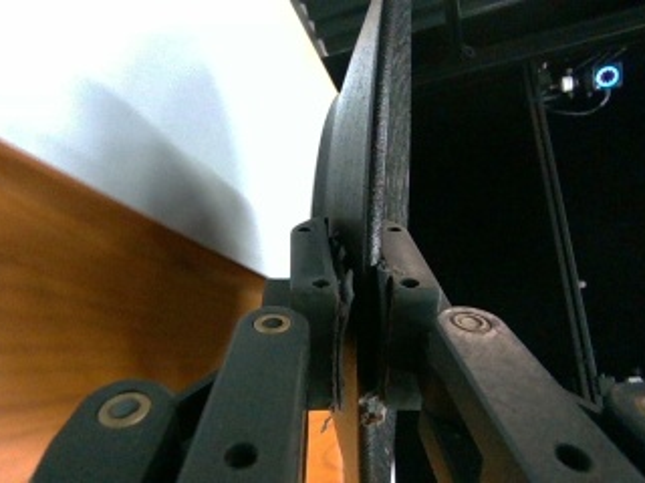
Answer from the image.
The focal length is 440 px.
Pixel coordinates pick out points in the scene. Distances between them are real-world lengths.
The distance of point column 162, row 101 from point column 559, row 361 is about 48.8 inches.
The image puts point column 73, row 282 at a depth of 5.7 inches.
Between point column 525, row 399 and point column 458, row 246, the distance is 53.3 inches.
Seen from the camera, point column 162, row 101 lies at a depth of 8.2 inches.
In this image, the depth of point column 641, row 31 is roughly 51.5 inches.
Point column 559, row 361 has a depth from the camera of 45.8 inches.
